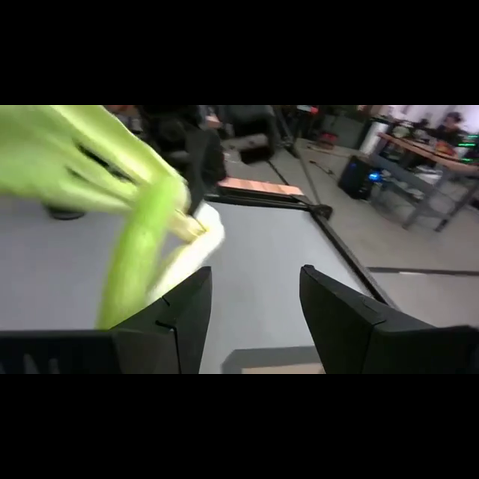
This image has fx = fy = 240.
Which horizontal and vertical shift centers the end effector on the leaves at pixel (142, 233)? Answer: 2.4 inches to the left, 0.6 inches up
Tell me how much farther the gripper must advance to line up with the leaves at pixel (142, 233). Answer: 0.9 inches
